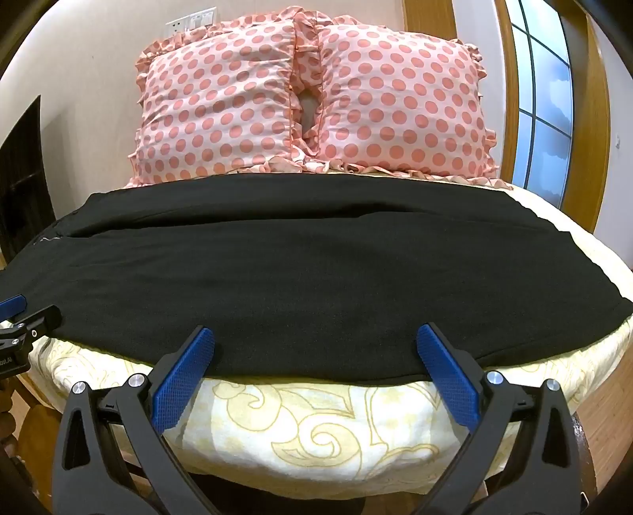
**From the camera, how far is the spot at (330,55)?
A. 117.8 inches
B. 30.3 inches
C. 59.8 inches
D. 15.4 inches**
D

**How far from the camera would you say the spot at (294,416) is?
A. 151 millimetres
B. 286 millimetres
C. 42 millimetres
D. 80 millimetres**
D

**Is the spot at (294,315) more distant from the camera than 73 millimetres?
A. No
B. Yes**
B

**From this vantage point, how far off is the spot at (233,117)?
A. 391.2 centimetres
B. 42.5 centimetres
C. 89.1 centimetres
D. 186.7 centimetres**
B

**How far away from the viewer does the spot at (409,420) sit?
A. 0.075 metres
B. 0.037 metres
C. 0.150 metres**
A

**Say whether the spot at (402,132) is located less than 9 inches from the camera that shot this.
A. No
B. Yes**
A

